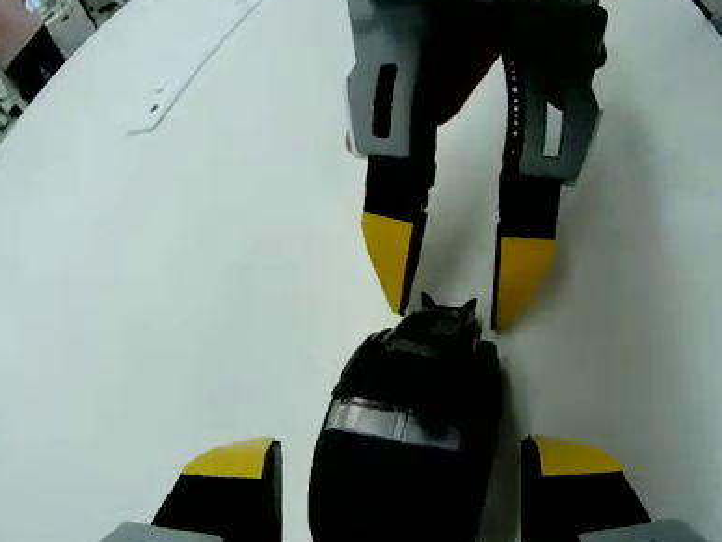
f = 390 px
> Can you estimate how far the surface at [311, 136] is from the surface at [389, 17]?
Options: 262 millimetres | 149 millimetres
149 millimetres
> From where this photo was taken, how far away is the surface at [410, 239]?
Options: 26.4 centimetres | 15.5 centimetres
15.5 centimetres
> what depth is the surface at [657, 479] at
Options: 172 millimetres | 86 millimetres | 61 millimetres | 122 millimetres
122 millimetres
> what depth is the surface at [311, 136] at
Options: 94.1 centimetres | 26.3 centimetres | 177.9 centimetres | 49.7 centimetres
26.3 centimetres
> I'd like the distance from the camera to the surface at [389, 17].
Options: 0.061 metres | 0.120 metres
0.120 metres
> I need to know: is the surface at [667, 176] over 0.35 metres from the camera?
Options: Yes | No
No
